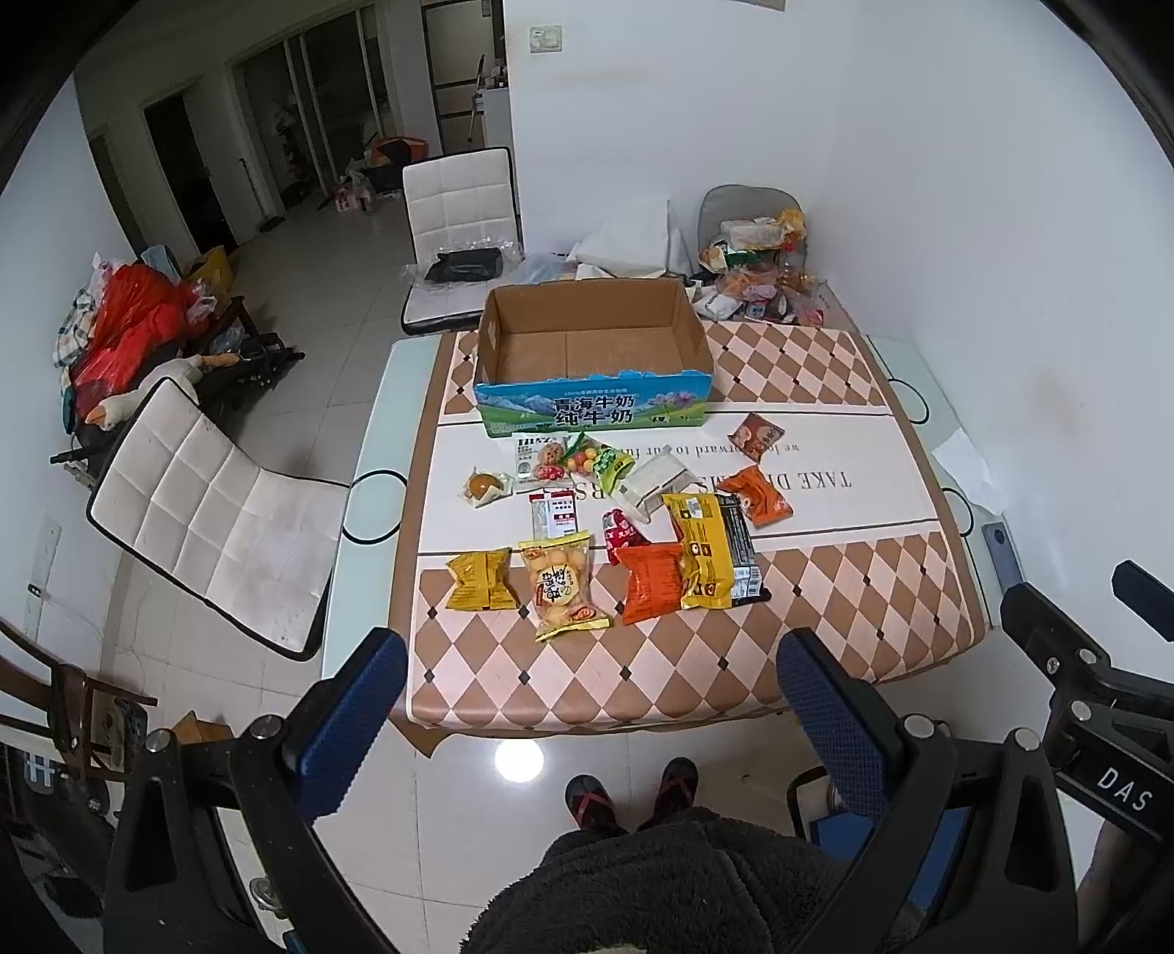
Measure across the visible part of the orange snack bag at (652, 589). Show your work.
Actual size ≈ 8.5 cm
Edges: (648, 545), (655, 616)
Size in pixels = √((655 - 648)² + (616 - 545)²) = 71 px
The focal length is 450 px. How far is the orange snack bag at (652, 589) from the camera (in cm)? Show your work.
Depth = focal length · actual size / size in pixels = 450 · 8.5 / 71 = 53.9 cm
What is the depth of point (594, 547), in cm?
55.3
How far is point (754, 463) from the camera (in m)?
0.598
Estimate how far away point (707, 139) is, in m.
0.969
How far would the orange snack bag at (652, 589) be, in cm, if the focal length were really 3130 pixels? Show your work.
Depth = focal length · actual size / size in pixels = 3130 · 8.5 / 71 = 374.7 cm
